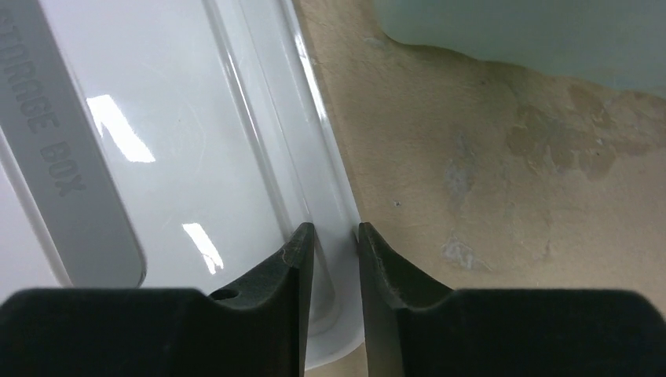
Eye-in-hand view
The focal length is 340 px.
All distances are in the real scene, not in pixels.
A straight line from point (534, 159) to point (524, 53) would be 5 centimeters long.
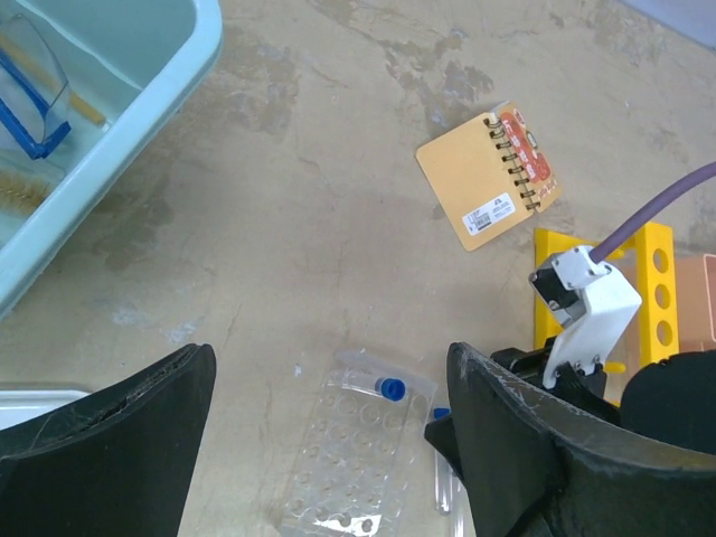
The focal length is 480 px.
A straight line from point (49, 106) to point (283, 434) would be 26 centimeters long.
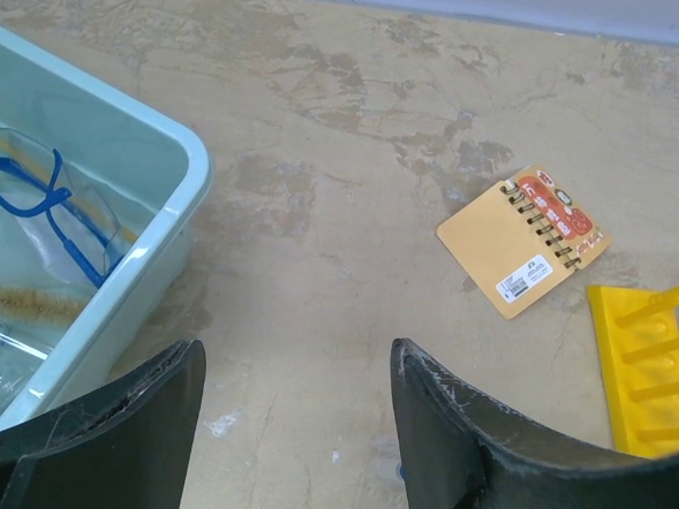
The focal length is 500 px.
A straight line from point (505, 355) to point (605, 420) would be 10 centimeters long.
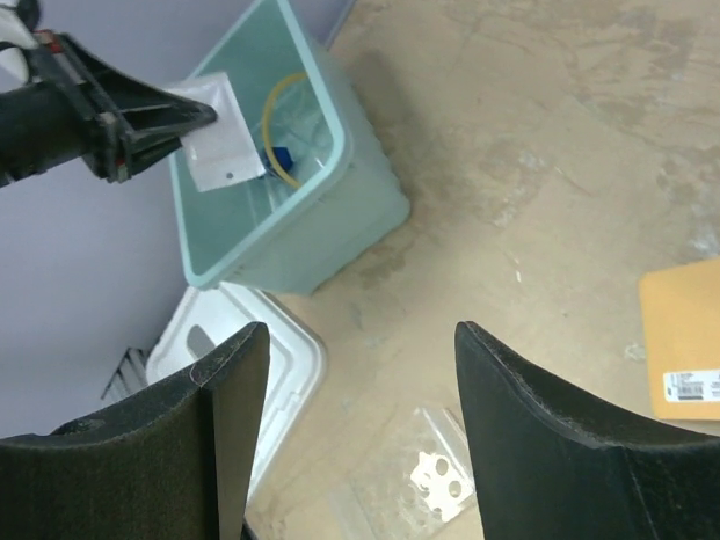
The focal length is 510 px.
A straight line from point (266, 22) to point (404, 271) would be 32 centimeters long.
